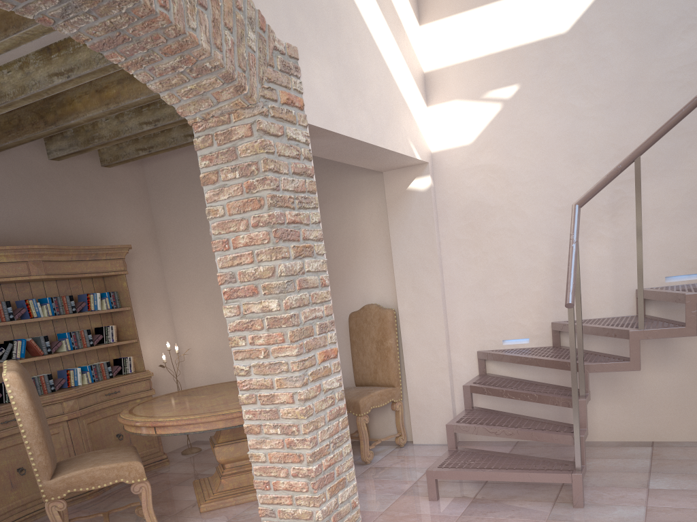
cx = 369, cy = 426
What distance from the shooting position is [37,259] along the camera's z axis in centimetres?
458

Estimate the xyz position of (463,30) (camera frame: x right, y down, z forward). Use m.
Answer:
(0.68, -2.84, 4.43)

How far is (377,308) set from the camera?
5141mm

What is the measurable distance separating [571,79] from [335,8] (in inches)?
69.5

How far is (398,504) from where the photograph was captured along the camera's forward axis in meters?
3.98

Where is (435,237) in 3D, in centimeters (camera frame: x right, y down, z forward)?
(51, -147, 482)

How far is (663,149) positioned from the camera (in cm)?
410

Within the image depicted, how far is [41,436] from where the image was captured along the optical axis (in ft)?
11.6

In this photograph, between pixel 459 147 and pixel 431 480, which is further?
pixel 459 147

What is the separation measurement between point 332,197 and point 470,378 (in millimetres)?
1922

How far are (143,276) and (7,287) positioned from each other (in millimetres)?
1436

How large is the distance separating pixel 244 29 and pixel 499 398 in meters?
3.22

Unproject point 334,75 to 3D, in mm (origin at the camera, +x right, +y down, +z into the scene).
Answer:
(-192, -1931, 3394)

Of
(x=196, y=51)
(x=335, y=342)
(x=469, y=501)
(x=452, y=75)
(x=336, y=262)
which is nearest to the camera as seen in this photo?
(x=196, y=51)

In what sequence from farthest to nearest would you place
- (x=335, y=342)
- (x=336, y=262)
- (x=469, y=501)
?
(x=336, y=262), (x=469, y=501), (x=335, y=342)

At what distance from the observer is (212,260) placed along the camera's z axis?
5.89m

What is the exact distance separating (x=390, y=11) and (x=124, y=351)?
137 inches

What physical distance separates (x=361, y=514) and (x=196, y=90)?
246 cm

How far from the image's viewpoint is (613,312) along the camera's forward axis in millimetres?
4493

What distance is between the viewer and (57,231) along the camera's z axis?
5.11 metres

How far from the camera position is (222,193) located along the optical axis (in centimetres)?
294
